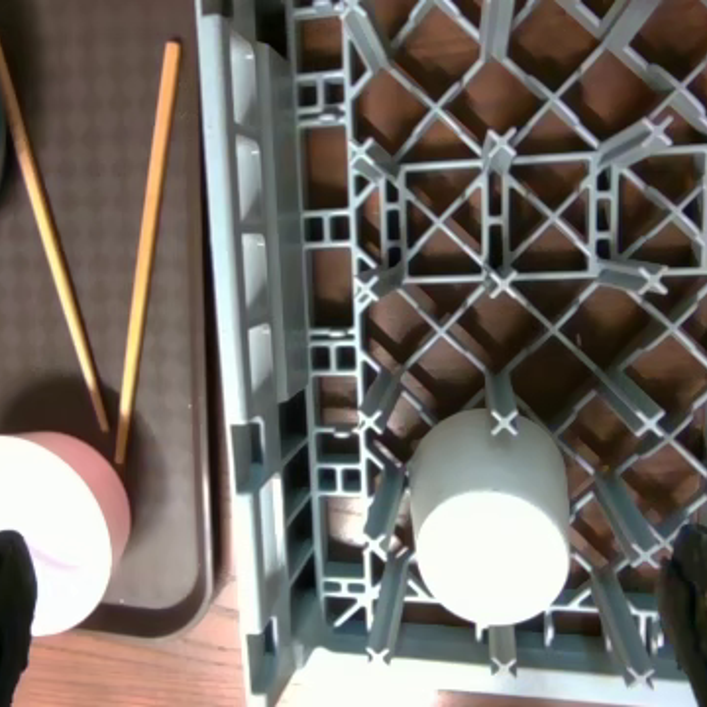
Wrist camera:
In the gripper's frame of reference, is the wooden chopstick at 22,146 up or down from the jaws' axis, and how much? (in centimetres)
2.7 cm up
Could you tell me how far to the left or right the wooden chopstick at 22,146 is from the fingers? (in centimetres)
18.3 cm left
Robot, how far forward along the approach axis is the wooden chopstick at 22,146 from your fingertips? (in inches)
Approx. 12.0 in
